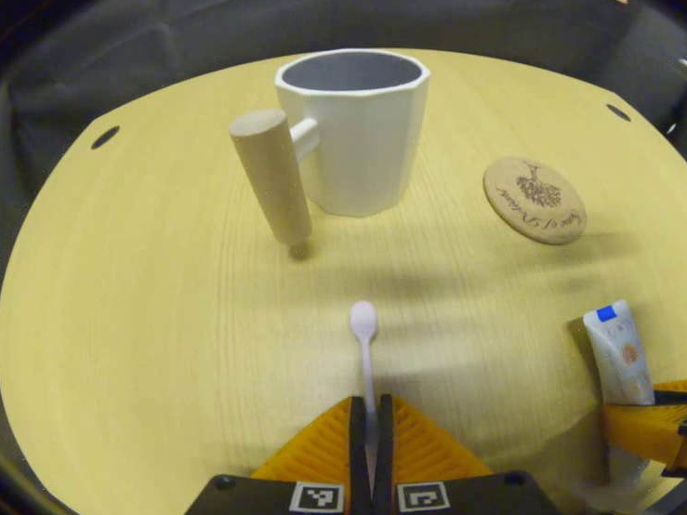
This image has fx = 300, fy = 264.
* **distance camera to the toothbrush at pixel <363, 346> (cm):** 15.3
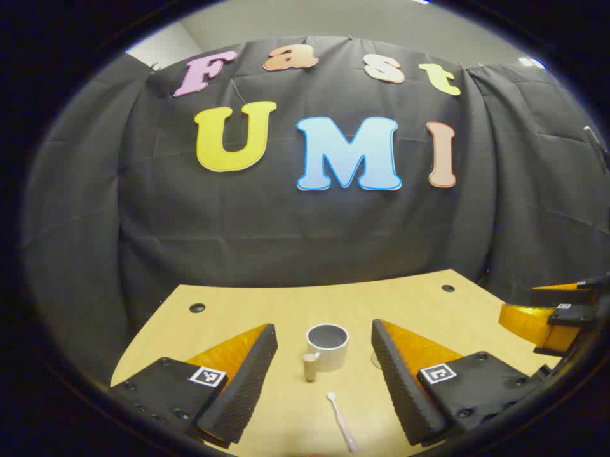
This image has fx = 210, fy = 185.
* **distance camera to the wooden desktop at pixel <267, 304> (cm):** 59.0
